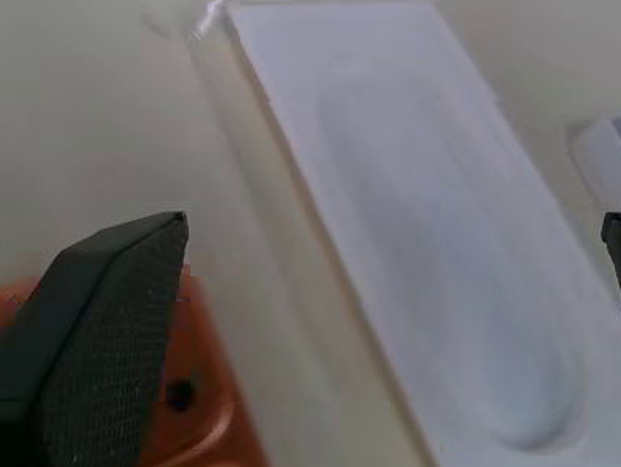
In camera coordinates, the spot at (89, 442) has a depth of 0.068 m.
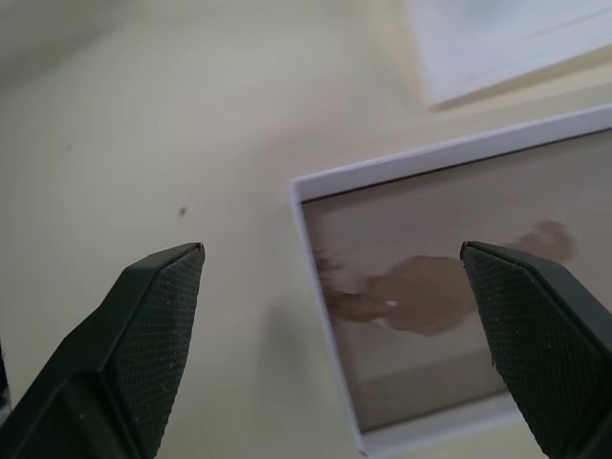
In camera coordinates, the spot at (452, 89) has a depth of 0.160 m.
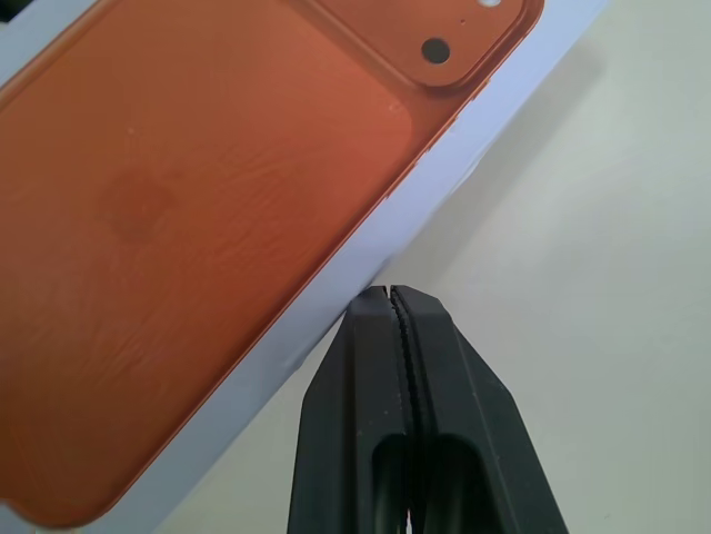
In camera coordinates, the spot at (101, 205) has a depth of 0.093 m.
